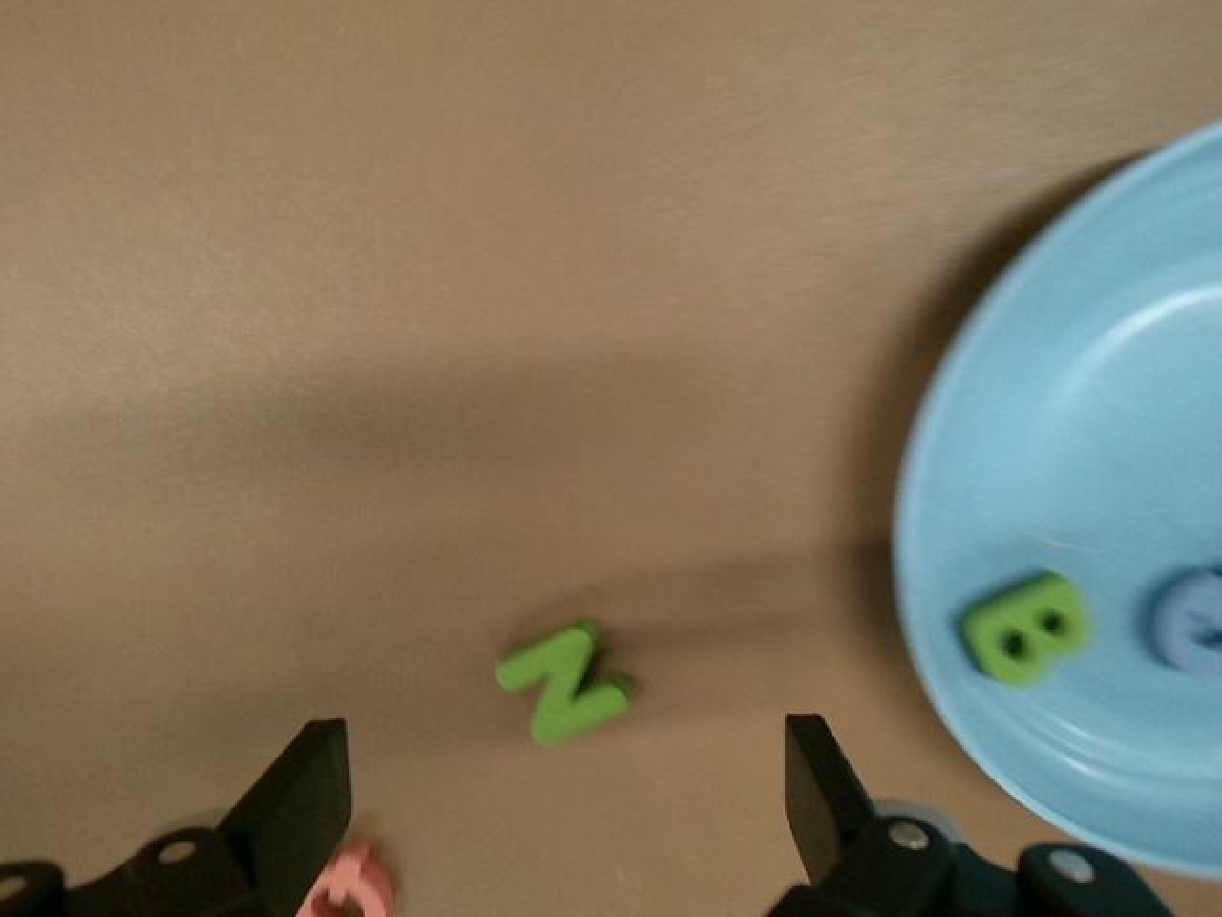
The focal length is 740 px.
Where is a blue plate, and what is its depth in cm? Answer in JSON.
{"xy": [1066, 444], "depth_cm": 19.8}
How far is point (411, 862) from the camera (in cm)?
24.4
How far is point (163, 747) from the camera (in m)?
0.241
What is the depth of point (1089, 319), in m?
0.189
